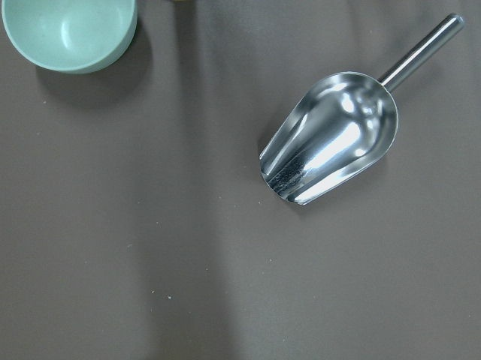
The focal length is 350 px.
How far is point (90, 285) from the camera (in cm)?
38.9
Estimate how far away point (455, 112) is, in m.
0.379
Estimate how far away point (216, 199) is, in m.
0.386
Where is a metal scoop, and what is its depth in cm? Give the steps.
Location: (331, 139)
Endpoints: (276, 193), (455, 14)
Size in pixels = √((455 - 276)² + (193 - 14)²) = 253 px
Actual size ≈ 25.4 cm
Depth = focal length · actual size / size in pixels = 350 · 25.4 / 253 = 35.1 cm
